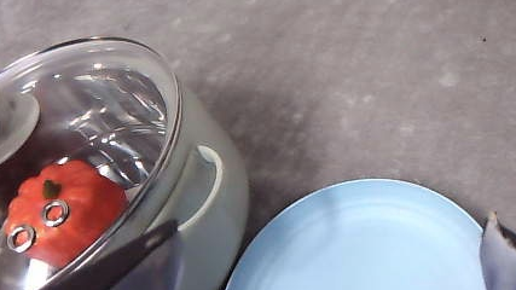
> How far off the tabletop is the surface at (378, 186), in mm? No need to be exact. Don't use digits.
twenty-two millimetres
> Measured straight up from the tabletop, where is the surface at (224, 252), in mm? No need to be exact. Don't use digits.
forty-four millimetres
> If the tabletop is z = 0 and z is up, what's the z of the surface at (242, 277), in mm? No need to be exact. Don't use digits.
twenty millimetres
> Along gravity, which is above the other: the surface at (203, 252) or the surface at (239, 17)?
the surface at (203, 252)
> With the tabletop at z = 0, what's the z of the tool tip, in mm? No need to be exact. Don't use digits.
two hundred fifty-one millimetres
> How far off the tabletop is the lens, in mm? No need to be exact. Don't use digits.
three hundred sixty-five millimetres
